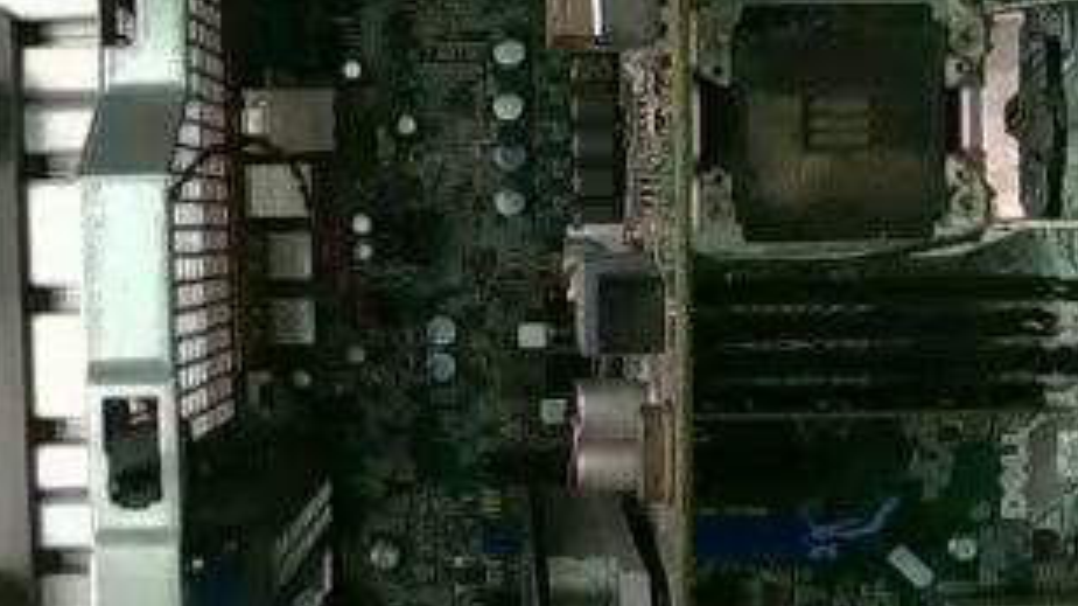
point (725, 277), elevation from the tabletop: 1.6 centimetres
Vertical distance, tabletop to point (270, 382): 3.5 centimetres
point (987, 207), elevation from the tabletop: 1.9 centimetres
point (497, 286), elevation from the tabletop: 1.6 centimetres
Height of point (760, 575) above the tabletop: 1.5 centimetres
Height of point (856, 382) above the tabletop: 1.7 centimetres
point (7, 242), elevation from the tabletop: 0.0 centimetres
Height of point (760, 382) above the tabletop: 1.7 centimetres
